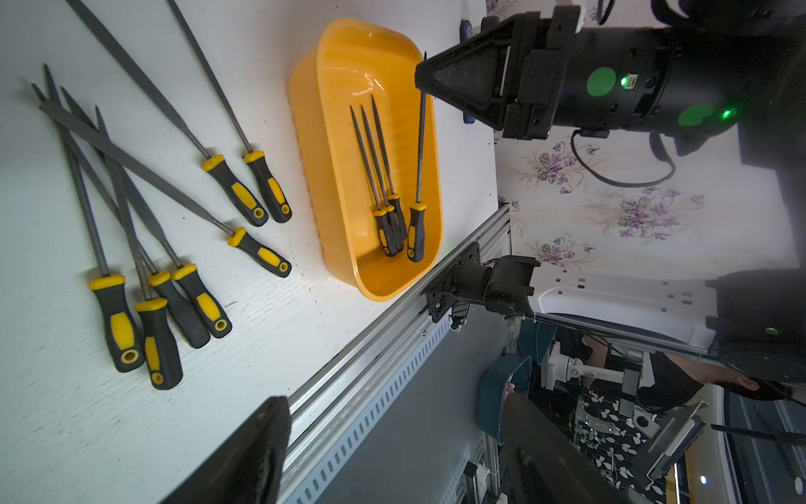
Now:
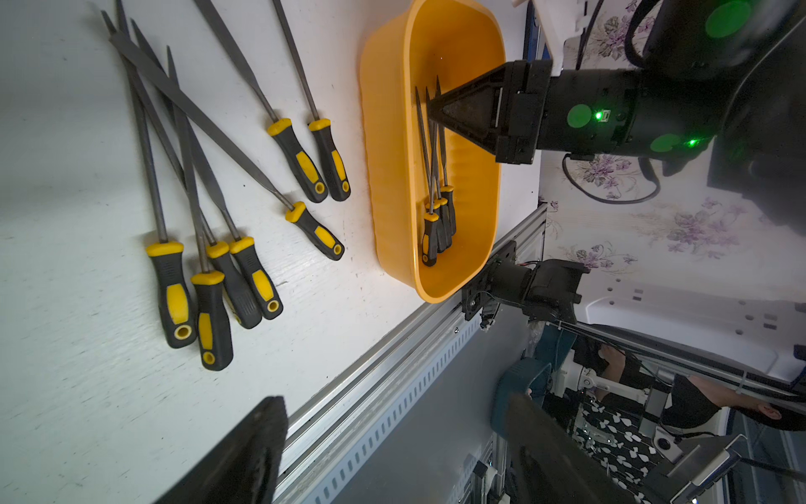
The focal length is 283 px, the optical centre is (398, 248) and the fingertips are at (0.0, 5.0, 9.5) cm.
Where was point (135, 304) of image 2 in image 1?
[82, 336]
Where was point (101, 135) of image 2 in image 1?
[38, 189]
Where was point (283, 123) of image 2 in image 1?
[215, 159]
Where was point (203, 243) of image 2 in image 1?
[144, 273]
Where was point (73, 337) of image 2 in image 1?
[21, 371]
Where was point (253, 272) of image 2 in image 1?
[197, 296]
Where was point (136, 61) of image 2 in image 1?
[67, 122]
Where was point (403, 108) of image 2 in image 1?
[324, 127]
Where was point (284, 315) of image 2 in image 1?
[236, 333]
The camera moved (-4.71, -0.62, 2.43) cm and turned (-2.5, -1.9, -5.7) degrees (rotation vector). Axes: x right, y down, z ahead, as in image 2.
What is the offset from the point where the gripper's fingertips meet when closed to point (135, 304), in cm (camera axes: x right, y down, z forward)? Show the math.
Match in image 1: (82, 336)
Lens distortion: small
Without the rotation = (82, 336) rotated by (2.5, 1.9, 5.7) degrees = (99, 290)
Parallax in x = 99 - 135 = -36 px
Pixels from centre = 99 - 398 = -299 px
Depth = (focal length · move right - pixels from centre · move ahead) / parallax = (283 · (-4.71) - (-299) · 2.43) / (-36) = (-1332.93 - (-726.57)) / (-36) = -606.36 / (-36) = 16.8 cm
Right of the camera ≈ -15.7 cm
Down from the camera ≈ 3.2 cm
From the fingertips = (right, down, depth) - fingertips = (-15.7, 3.2, 16.8) - (0.0, 5.0, 9.5) = (-15.7, -1.8, 7.3) cm
Between the fingers? no
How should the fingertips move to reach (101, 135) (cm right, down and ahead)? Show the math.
Match in image 1: (38, 189)
Lens distortion: small
Without the rotation = (38, 189) rotated by (2.5, 1.9, 5.7) degrees = (65, 144)
Parallax in x = 65 - 101 = -36 px
Pixels from centre = 65 - 398 = -333 px
Depth = (focal length · move right - pixels from centre · move ahead) / parallax = (283 · (-4.71) - (-333) · 2.43) / (-36) = (-1332.93 - (-809.19)) / (-36) = -523.74 / (-36) = 14.5 cm
Right of the camera ≈ -15.3 cm
Down from the camera ≈ -5.4 cm
From the fingertips = (right, down, depth) - fingertips = (-15.3, -5.4, 14.5) - (0.0, 5.0, 9.5) = (-15.3, -10.4, 5.0) cm
Between the fingers? no
